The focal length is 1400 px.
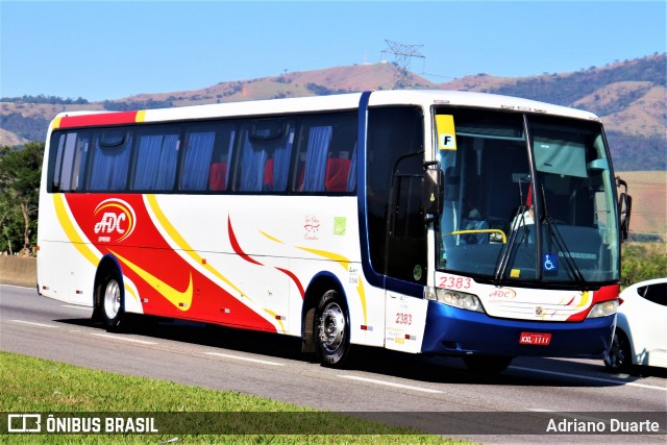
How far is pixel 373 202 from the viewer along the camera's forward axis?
56.7ft

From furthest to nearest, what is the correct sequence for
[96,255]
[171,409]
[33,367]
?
[96,255]
[33,367]
[171,409]

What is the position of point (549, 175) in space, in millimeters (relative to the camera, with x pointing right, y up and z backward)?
(2569, 557, -16578)

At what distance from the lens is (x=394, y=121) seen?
17.1 meters

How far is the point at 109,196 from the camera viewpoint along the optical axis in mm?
23797

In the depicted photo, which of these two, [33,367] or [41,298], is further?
[41,298]

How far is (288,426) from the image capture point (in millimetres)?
11508

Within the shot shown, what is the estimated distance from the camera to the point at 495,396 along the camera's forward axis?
50.3 ft

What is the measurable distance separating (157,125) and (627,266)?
693 inches

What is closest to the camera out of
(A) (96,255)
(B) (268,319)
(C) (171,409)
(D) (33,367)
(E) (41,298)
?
(C) (171,409)

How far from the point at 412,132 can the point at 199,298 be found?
238 inches

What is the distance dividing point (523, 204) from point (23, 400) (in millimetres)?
6415

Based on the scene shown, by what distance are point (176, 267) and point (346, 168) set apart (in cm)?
507

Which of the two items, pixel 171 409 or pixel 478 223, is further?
pixel 478 223

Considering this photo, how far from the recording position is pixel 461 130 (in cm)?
1645

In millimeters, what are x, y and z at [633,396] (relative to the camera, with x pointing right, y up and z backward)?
(3459, -2009, -16109)

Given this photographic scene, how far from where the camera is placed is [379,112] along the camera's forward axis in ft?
57.1

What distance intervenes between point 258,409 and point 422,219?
175 inches

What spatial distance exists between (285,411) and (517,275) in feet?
14.7

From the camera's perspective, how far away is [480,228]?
16094mm

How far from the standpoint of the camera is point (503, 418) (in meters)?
13.3

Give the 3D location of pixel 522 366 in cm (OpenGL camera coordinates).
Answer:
(272, -206, -2003)

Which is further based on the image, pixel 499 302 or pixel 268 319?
pixel 268 319
